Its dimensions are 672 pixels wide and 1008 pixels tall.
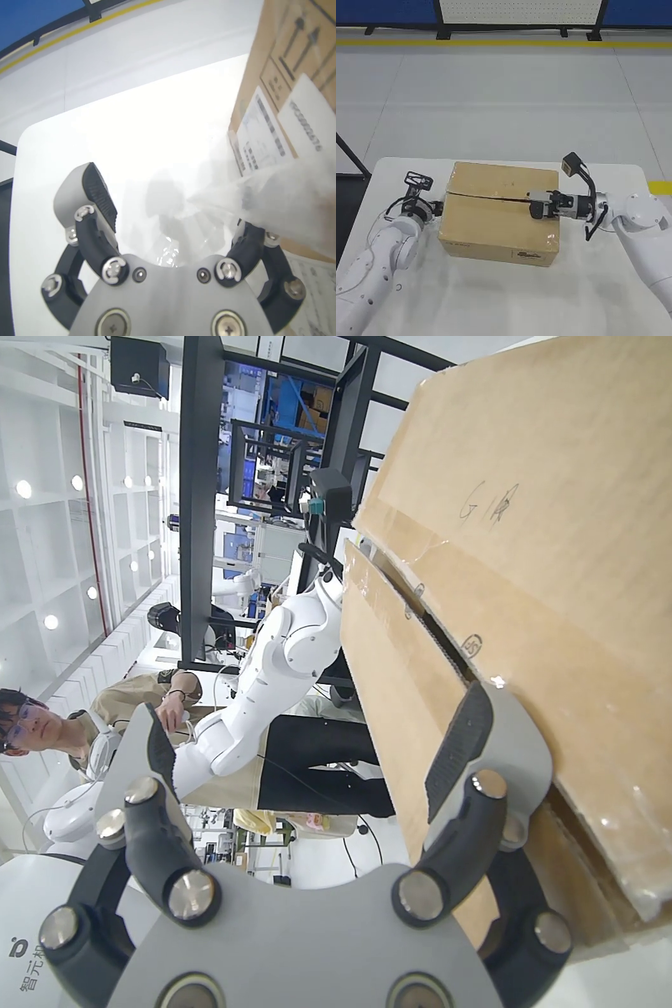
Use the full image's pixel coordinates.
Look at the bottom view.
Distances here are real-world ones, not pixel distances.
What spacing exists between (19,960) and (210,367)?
39.25 inches

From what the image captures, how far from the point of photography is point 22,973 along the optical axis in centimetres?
27.4

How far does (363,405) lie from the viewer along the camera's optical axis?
582 millimetres

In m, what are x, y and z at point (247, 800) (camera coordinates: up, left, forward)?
(-0.386, 0.258, 0.915)

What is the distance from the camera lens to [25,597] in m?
3.587

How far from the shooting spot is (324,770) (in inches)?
39.98

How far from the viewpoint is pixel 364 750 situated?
1.029m

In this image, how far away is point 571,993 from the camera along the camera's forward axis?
0.224 m

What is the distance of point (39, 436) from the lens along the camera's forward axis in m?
3.289

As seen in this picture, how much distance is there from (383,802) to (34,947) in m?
0.916

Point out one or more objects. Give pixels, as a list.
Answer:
- box (561, 560)

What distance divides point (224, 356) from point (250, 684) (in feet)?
2.574

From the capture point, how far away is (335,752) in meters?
0.977

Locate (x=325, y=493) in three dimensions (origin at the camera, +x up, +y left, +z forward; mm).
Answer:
(173, 9, 295)

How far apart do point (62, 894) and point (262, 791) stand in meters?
0.585
